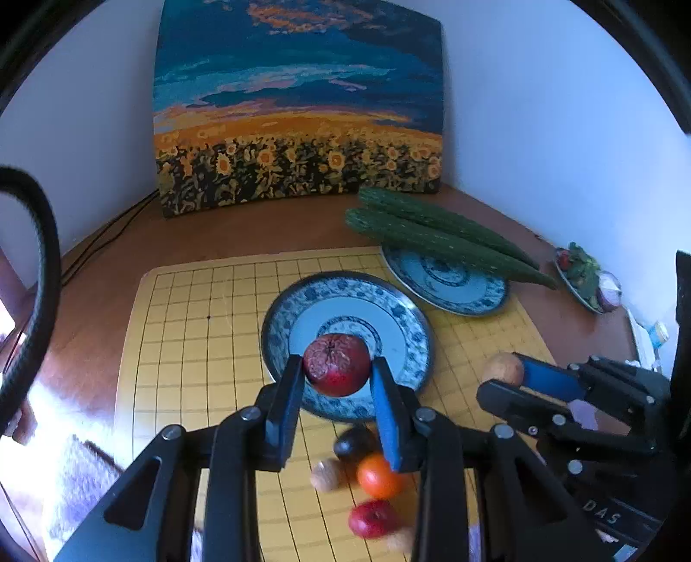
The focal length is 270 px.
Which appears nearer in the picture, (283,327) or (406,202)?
(283,327)

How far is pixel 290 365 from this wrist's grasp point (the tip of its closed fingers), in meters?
0.03

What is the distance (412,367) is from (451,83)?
53.9cm

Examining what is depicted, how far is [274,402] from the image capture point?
83 millimetres

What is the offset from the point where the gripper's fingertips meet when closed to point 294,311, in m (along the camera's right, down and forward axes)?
(-0.036, -0.020, 0.106)

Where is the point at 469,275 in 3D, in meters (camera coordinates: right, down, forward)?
(0.171, -0.025, 0.304)

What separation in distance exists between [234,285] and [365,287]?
0.435 feet

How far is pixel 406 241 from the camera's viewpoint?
0.27 meters

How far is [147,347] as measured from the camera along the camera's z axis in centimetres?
19.7

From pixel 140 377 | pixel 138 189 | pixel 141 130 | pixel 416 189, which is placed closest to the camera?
pixel 140 377

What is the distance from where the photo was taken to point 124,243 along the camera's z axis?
11.35 inches

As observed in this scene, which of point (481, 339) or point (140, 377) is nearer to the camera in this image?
point (140, 377)

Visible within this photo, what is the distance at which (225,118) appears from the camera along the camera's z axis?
289 millimetres

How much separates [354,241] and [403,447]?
0.28 m

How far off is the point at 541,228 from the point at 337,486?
1.965ft

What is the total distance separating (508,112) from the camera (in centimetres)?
33.6

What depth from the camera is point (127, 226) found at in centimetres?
31.2

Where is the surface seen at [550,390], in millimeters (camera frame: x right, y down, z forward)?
(125, 55, 107)

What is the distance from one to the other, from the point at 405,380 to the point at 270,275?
16.8 centimetres

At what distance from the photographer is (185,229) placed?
317 millimetres

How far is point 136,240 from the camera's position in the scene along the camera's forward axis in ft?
0.96

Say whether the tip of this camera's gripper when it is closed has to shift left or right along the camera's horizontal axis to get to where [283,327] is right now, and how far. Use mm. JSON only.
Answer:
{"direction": "left", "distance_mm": 43}

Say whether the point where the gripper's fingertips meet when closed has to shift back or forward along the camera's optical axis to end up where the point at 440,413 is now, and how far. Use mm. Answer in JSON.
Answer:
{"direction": "back", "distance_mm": 54}

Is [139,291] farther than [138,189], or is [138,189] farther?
[138,189]

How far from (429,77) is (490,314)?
42.1 centimetres

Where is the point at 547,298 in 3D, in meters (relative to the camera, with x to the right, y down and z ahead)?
(0.329, 0.007, 0.311)

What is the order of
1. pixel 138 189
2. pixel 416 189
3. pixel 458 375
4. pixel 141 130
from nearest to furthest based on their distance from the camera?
pixel 458 375 → pixel 141 130 → pixel 138 189 → pixel 416 189
